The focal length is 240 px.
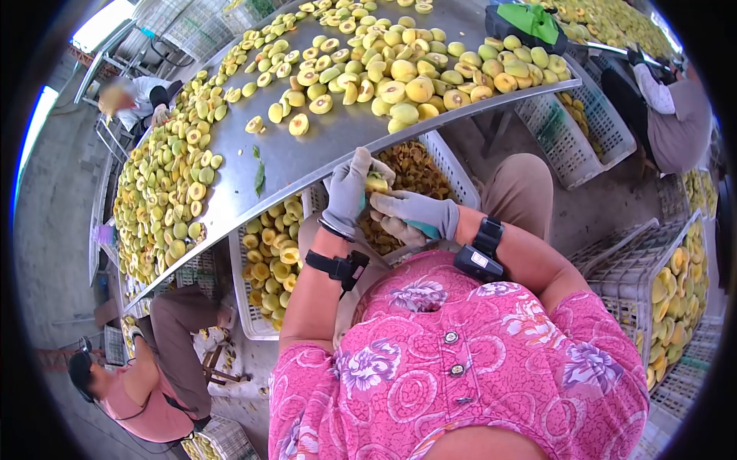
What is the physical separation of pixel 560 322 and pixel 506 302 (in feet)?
0.25

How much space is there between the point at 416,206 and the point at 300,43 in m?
0.82

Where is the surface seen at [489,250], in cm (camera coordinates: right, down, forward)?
(16.5, 2.2, 31.3)

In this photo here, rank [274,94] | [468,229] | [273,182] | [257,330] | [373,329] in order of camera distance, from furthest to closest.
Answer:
[257,330], [274,94], [273,182], [468,229], [373,329]

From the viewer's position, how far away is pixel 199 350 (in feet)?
3.42

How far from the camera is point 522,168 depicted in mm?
370

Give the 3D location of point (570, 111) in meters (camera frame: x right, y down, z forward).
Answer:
(0.805, -0.507, 0.615)

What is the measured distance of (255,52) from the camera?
715 millimetres

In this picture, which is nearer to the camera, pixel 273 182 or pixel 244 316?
pixel 273 182

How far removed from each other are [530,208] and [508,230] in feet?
0.34

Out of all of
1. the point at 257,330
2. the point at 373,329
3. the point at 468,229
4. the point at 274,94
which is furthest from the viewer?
the point at 257,330

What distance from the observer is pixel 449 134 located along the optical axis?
2.928 ft

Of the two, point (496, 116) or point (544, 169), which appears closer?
point (544, 169)

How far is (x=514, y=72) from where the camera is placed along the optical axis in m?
0.41

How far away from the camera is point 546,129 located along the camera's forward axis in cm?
72.6

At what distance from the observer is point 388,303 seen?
0.33 meters

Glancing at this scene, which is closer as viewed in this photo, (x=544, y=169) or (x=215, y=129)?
(x=544, y=169)

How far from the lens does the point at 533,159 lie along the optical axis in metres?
0.36

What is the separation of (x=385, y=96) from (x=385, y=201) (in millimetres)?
285

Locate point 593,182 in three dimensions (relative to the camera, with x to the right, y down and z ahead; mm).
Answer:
(1071, -257, 760)

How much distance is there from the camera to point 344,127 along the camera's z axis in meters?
0.55

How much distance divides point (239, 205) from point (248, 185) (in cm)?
6.3

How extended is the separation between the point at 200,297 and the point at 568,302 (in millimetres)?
1237
